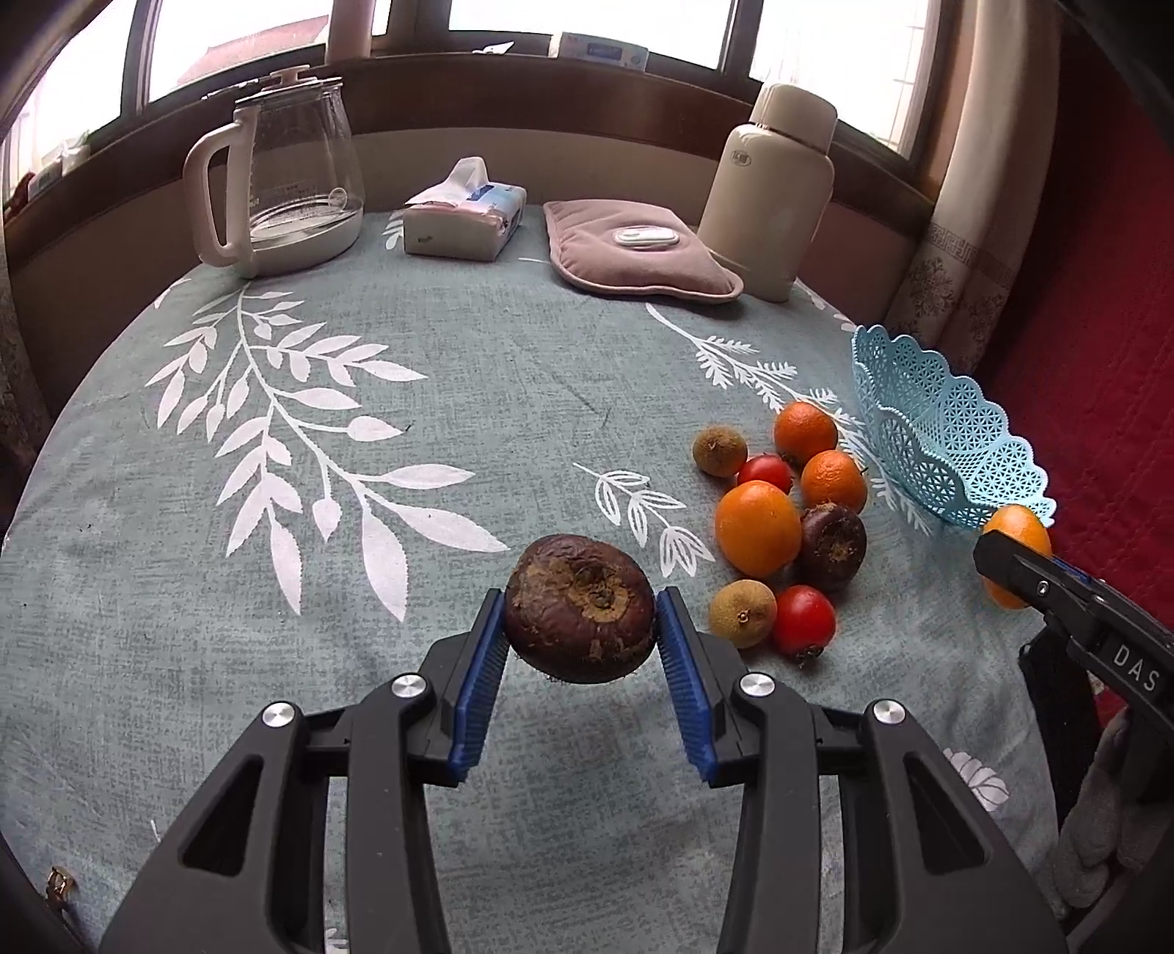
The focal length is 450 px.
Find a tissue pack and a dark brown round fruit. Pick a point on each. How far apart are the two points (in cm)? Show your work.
Tissue pack: at (467, 213), depth: about 33.5 cm
Dark brown round fruit: at (578, 607), depth: about 10.7 cm
Offset across the image: about 28.5 cm
Depth offset = 33.5 - 10.7 = 22.8 cm
Straight-line distance = sqrt(offset across the image^2 + depth offset^2) = sqrt(28.5^2 + 22.8^2) = 36.5 cm
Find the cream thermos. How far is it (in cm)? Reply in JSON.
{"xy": [778, 191], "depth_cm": 34.9}
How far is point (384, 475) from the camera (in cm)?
19.4
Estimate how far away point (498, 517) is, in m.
0.191
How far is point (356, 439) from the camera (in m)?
0.204
